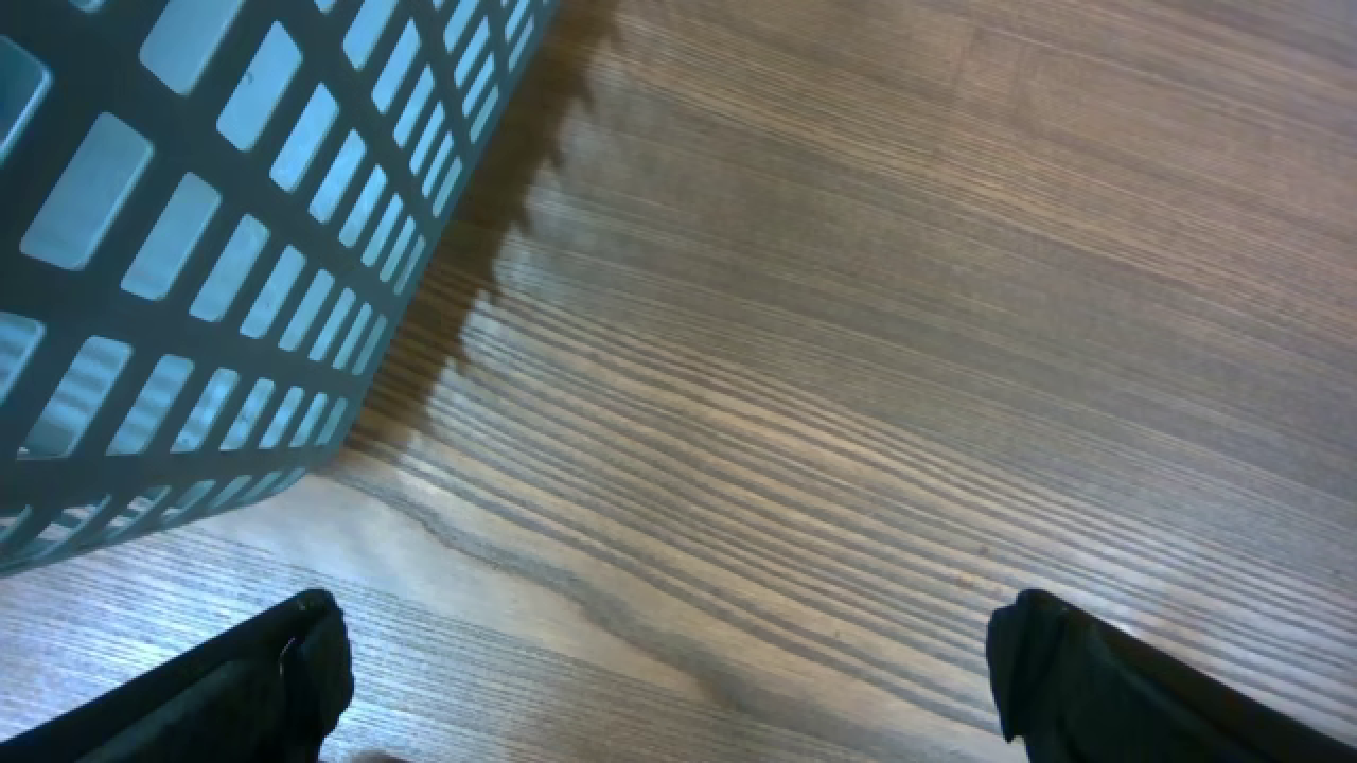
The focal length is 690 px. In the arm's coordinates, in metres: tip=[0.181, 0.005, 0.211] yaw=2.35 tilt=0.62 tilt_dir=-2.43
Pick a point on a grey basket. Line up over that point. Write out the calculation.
Grey basket: at (242, 136)
Going straight down, the gripper lands at: (653, 533)
Gap right in the picture ≈ -0.094 m
Gap up in the picture ≈ 0.094 m
Picture right, in the arm's axes = (cos(yaw), sin(yaw)) = (cos(2.35), sin(2.35)) = (-0.703, 0.711)
Picture up, in the arm's axes = (-sin(yaw), cos(yaw)) = (-0.711, -0.703)
Move = gap right × picture right + gap up × picture up = -0.094 × (-0.703, 0.711) + 0.094 × (-0.711, -0.703) = (-0.001, -0.133) m
Target = tip + move = (0.181, 0.005) + (-0.001, -0.133) = (0.180, -0.128) m
Length of the move = √((-0.001)² + (-0.133)²) = 0.133 m
Lined up before the move (within 0.02 m)? 0.133 ≥ 0.02, so no
